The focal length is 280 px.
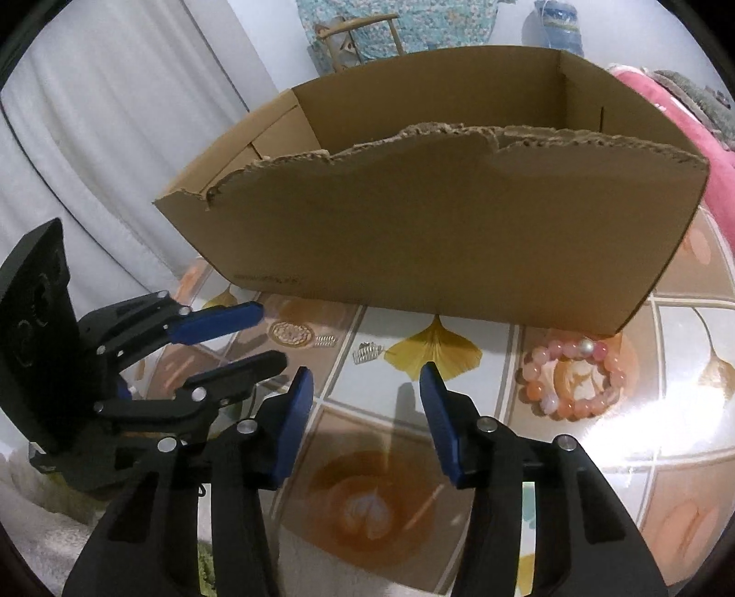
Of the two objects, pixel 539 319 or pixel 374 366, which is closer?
pixel 539 319

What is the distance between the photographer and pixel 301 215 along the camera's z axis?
11.9cm

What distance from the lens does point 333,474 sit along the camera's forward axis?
12.8 centimetres

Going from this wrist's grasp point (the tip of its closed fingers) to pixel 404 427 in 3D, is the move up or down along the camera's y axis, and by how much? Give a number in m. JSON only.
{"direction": "down", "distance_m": 0.026}

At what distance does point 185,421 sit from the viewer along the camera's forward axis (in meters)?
0.10

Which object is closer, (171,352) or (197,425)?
(197,425)

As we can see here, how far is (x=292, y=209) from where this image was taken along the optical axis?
0.383ft

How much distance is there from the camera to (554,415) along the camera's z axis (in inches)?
4.20

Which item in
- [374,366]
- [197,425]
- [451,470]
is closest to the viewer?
[451,470]

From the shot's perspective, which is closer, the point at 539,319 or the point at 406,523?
the point at 406,523

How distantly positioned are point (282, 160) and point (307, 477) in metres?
0.15

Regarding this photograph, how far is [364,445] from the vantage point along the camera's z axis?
0.13 meters

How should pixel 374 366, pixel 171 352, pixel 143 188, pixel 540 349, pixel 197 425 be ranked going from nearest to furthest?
pixel 197 425
pixel 540 349
pixel 374 366
pixel 171 352
pixel 143 188

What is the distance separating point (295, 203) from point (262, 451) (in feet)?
0.31

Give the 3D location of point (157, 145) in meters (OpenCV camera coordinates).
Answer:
(-0.936, -0.721, 0.871)

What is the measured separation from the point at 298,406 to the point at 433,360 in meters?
0.08

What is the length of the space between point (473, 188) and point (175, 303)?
0.17 meters

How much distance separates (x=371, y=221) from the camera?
109 mm

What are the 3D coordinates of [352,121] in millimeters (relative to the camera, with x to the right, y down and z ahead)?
(-14, -210, 276)

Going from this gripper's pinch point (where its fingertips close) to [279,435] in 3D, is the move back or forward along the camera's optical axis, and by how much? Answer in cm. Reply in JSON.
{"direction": "back", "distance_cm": 5.3}

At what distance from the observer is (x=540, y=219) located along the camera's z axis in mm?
78

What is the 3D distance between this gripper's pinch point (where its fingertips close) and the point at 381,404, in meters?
0.02

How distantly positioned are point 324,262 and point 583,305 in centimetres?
13.5

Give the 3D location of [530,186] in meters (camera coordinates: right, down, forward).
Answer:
(0.051, -0.036, 0.070)

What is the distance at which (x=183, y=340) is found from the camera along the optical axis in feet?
0.46

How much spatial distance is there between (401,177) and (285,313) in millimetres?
146

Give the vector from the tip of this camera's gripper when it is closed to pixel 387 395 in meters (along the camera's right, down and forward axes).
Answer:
(0.011, 0.012, 0.016)
